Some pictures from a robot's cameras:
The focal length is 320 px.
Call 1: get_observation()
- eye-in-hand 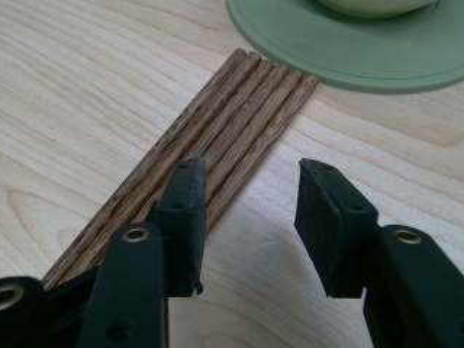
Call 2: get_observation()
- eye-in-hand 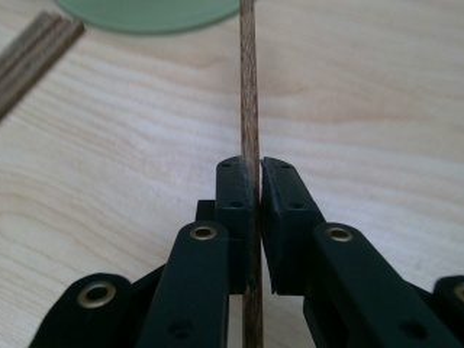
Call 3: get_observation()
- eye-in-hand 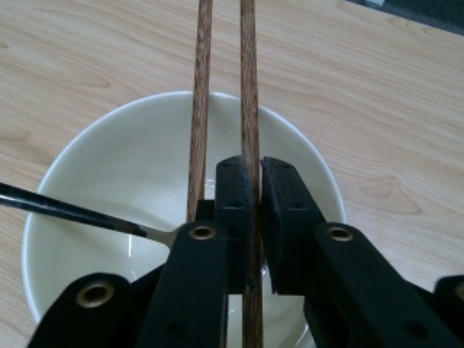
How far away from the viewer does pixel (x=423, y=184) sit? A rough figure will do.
206 mm.
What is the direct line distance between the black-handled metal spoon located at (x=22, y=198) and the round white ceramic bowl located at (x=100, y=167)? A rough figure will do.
38 mm.
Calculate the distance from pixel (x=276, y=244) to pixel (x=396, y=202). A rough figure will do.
151 mm.
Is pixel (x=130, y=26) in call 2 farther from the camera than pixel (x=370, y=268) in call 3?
Yep.
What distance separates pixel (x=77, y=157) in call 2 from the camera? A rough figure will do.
150 mm.
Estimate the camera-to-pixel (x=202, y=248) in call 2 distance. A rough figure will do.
67 mm.
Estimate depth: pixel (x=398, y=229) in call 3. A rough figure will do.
192 mm.
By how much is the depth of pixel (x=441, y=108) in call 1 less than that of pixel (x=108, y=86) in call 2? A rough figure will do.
23 mm.
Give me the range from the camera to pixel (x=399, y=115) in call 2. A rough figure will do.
169 mm.
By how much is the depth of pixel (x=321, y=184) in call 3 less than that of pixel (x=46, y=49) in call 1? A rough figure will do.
33 mm.
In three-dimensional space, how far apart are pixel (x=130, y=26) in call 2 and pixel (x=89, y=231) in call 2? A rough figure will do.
125 mm.
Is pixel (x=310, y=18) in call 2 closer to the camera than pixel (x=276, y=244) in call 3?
Nope.
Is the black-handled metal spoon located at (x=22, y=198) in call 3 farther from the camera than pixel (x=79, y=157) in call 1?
Nope.
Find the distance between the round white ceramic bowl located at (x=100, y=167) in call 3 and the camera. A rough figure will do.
147 mm.
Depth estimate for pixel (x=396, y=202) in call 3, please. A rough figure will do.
200 mm.
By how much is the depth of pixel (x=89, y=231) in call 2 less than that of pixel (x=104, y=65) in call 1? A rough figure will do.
26 mm.
